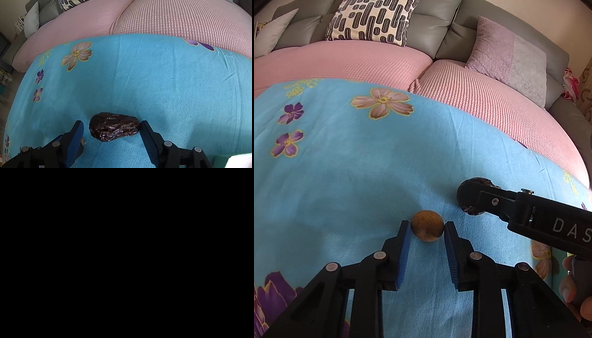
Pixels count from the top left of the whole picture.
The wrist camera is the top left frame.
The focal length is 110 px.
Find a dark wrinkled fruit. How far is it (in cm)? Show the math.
Pixel: (113, 126)
Edges: (88, 124), (138, 132)
Size in the image = √((138 − 88)² + (132 − 124)²) = 51 px
Actual size ≈ 5.3 cm
Depth = focal length × actual size / size in the image = 110 × 5.3 / 51 = 11.4 cm
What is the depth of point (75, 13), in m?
0.419
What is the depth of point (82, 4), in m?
0.470
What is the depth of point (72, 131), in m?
0.091
